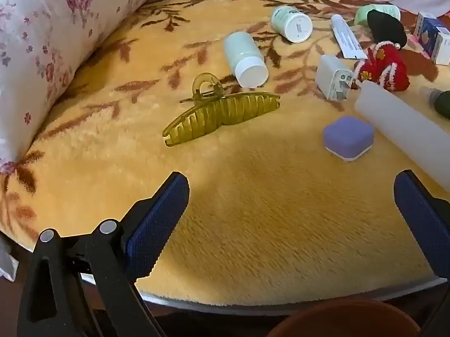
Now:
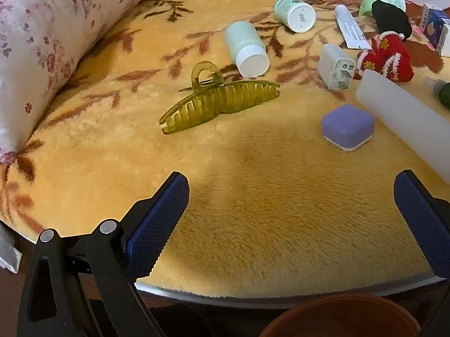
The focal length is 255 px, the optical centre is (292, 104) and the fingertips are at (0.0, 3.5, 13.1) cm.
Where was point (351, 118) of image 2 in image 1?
[351, 129]
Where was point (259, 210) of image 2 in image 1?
[266, 220]
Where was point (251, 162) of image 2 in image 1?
[256, 174]
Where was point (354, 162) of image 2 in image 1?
[357, 173]
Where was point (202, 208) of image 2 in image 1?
[209, 220]
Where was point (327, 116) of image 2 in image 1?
[328, 127]
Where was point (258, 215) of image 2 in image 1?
[265, 226]
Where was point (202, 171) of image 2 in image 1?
[208, 183]
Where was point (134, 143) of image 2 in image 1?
[138, 155]
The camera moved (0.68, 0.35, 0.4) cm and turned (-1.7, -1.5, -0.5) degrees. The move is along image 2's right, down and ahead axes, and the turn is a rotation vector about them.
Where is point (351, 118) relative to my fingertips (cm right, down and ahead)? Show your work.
In image 1: (351, 129)
Lens distortion: small
With the camera's turn undone = (351, 129) rotated by (1.7, 1.5, 0.5) degrees = (358, 122)
Shift in x = 358 − 351 = 7 px, too small to triangulate
Depth by eye ≈ 17.7 cm
Right of the camera = (x − centre x) × depth ÷ focal length = (351 − 292) × 17.7 ÷ 255 = 4.1 cm
Down from the camera = (y − centre y) × depth ÷ focal length = (118 − 104) × 17.7 ÷ 255 = 1.0 cm
From the fingertips = (right, down, depth) − fingertips = (4.1, 1.0, 17.7) − (0.0, 3.5, 13.1) = (4.1, -2.5, 4.6) cm
Would the fingertips close on that exact spot? no
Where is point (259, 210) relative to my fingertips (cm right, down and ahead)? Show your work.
In image 1: (266, 220)
Lens distortion: large, but it mostly cancels out here
With the camera's turn undone = (266, 220) rotated by (1.7, 1.5, 0.5) degrees = (272, 211)
Shift in x = 272 − 259 = 13 px
Pixels from centre = 272 − 292 = -20 px
Depth = (focal length × move right − pixels from centre × move ahead) ÷ shift = (255 × 0.68 − (-20) × 0.4) ÷ 13 = (173.4 − (-8)) ÷ 13 = 181.4 ÷ 13 = 14.0 cm
Right of the camera ≈ -1.9 cm
Down from the camera ≈ 6.2 cm
From the fingertips = (right, down, depth) − fingertips = (-1.9, 6.2, 14.0) − (0.0, 3.5, 13.1) = (-1.9, 2.7, 0.9) cm
Would the fingertips close on that exact spot? no
